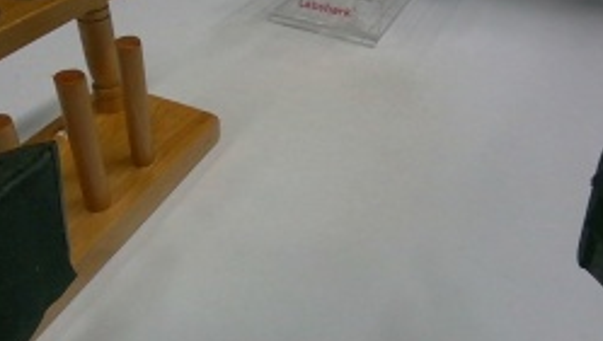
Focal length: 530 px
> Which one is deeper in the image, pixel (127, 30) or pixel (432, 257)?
Pixel (127, 30) is further away.
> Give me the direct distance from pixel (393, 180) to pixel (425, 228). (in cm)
My estimate is 3.1 centimeters.
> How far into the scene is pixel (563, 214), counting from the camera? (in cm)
That's 23.6 centimeters.
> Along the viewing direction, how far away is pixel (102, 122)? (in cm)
24.1 centimeters, roughly.
